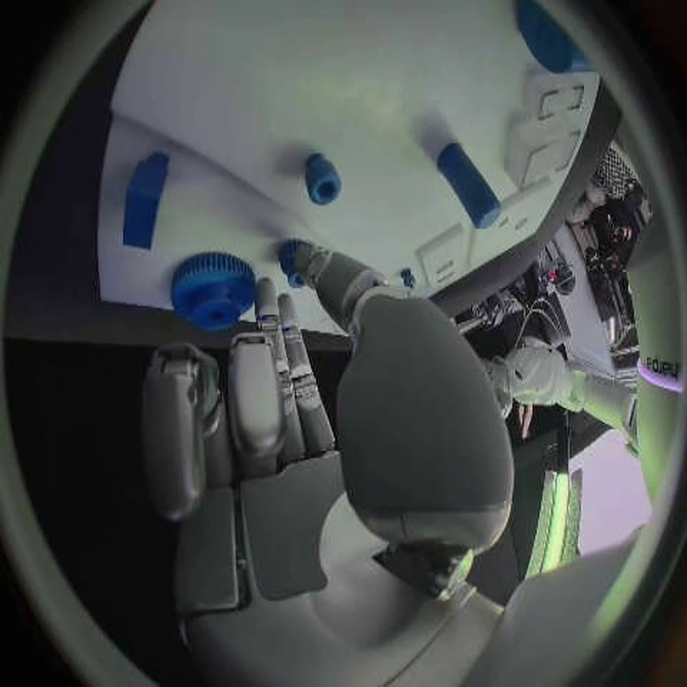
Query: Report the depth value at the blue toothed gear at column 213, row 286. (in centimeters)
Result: 10.4 cm.
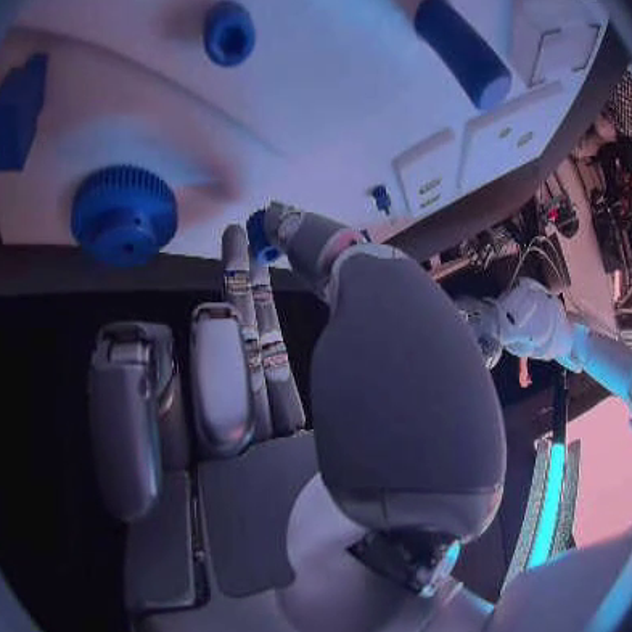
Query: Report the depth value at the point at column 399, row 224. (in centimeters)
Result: 27.5 cm.
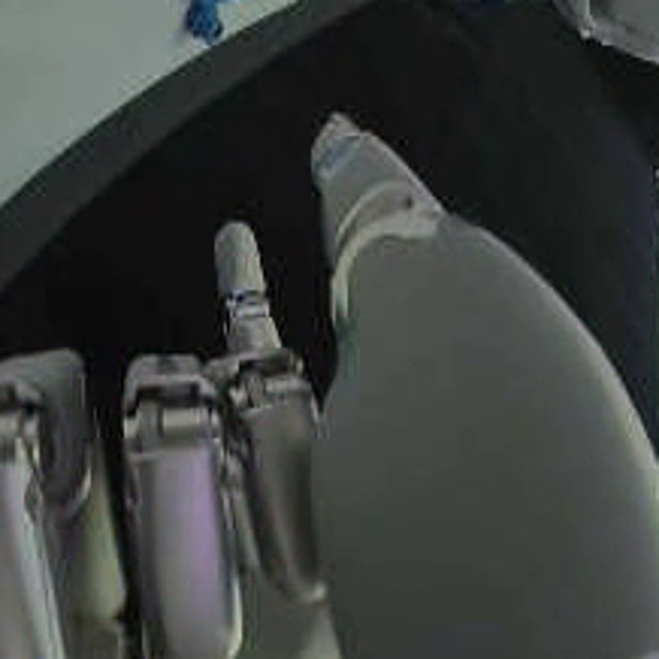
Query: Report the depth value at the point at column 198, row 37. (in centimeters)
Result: 23.3 cm.
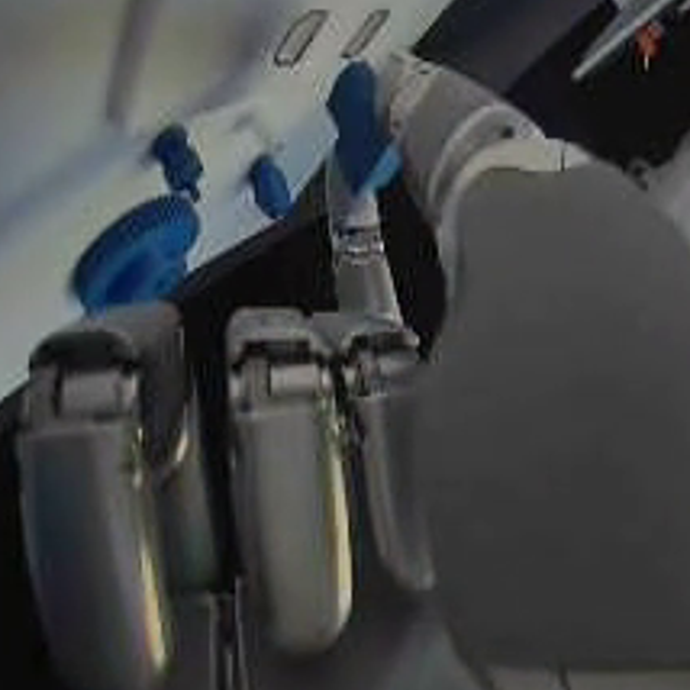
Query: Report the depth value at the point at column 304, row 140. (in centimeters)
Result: 24.0 cm.
